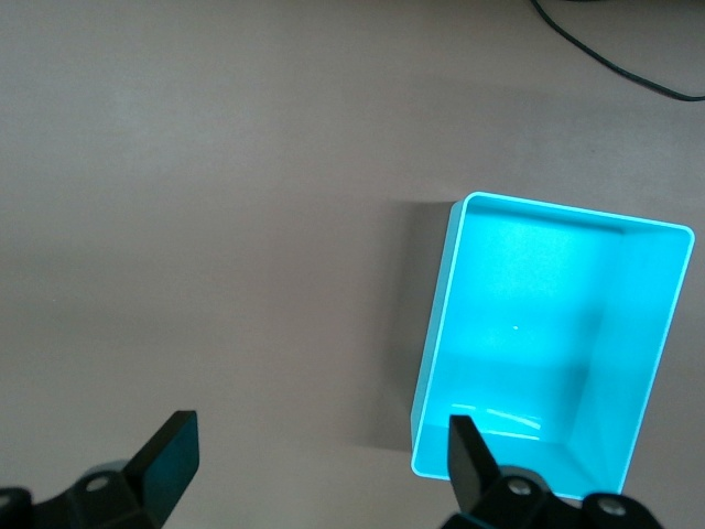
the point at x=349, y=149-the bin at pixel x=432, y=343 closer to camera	the bin at pixel x=432, y=343
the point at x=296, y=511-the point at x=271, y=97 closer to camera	the point at x=271, y=97
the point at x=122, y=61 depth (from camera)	50.6 cm
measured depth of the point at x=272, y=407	57.4 cm
